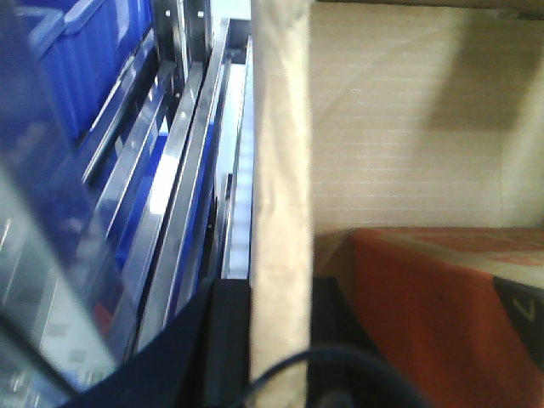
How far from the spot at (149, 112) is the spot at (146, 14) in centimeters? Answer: 23.7cm
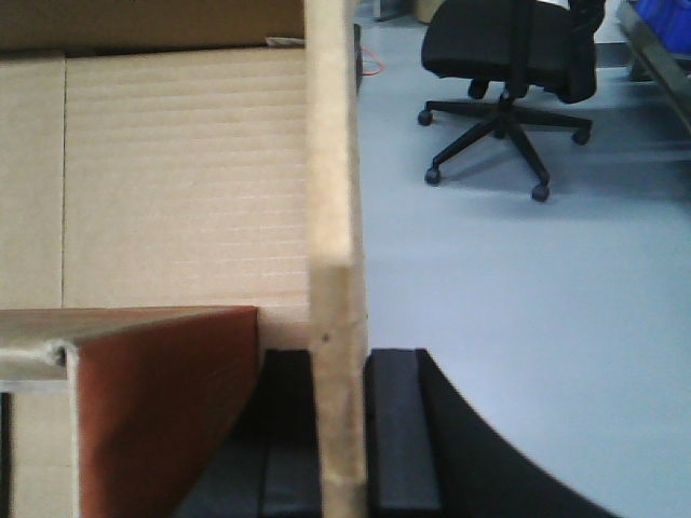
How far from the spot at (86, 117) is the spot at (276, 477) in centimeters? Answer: 27.2cm
